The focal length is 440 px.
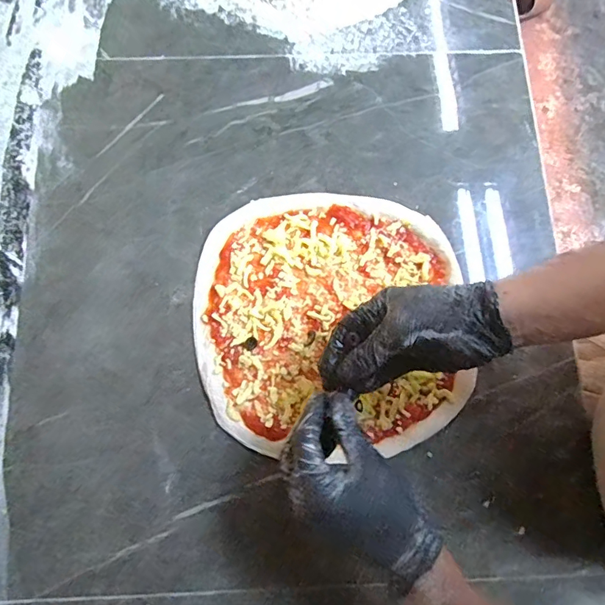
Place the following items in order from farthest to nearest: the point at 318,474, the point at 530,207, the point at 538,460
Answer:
1. the point at 530,207
2. the point at 538,460
3. the point at 318,474

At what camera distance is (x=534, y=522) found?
17.25 inches

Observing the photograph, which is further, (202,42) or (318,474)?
(202,42)

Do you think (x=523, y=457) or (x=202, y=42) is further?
(x=202, y=42)

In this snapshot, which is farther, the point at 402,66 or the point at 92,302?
the point at 402,66

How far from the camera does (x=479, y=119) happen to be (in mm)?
539

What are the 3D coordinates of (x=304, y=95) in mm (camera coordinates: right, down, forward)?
(3, -254, 540)

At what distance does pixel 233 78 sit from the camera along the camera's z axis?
54.2 cm

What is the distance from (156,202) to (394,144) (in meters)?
0.288

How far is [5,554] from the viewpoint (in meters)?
0.429

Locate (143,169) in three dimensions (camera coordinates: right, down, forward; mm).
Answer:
(-184, -154, 510)

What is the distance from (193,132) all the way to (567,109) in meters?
1.641

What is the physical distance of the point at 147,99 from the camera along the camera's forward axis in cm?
53.7

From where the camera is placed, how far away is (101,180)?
50.8 centimetres

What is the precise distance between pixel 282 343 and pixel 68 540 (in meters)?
0.282

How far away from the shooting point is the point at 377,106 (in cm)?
54.0

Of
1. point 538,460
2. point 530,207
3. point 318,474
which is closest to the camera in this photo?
point 318,474

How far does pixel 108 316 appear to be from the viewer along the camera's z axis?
47.4 centimetres

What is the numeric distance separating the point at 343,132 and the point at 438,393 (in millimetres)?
321

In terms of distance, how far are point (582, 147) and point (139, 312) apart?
5.622 ft

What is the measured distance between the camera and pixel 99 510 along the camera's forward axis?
435 mm

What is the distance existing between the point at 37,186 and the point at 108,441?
302mm

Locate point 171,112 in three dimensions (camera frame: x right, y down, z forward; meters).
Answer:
(-0.158, -0.228, 0.530)
